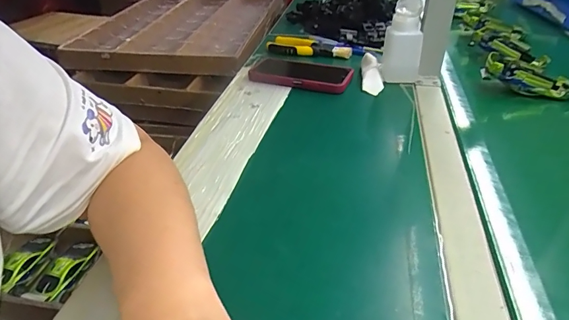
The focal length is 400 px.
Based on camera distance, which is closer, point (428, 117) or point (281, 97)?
point (428, 117)

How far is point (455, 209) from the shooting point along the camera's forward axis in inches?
15.86

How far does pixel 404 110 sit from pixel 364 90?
0.075 m

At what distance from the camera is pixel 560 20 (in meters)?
0.852

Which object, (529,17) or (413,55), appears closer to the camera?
(413,55)

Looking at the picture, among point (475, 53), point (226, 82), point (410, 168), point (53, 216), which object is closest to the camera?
point (53, 216)

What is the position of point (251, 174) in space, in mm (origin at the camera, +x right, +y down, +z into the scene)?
(-41, 18, 496)

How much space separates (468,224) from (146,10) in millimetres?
1180

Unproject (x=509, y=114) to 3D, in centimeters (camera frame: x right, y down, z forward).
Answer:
(35.6, -7.2, 63.4)

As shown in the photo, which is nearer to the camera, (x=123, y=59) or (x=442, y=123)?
(x=442, y=123)

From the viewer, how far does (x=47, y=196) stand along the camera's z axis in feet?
0.948

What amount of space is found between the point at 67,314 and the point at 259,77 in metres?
0.465

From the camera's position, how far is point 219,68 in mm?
909

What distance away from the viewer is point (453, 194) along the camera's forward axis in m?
0.420

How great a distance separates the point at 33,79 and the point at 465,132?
2.100ft

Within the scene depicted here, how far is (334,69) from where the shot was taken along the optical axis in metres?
0.681

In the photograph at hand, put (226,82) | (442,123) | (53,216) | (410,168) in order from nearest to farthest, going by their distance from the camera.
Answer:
(53,216) → (410,168) → (442,123) → (226,82)

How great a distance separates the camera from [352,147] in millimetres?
535

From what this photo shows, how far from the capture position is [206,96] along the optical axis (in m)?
0.893

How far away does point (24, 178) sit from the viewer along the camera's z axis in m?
0.270

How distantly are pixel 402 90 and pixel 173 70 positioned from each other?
0.550m

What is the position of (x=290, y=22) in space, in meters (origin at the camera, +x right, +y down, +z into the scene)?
(0.015, -0.326, 0.951)

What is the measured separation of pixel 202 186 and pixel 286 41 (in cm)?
45.4
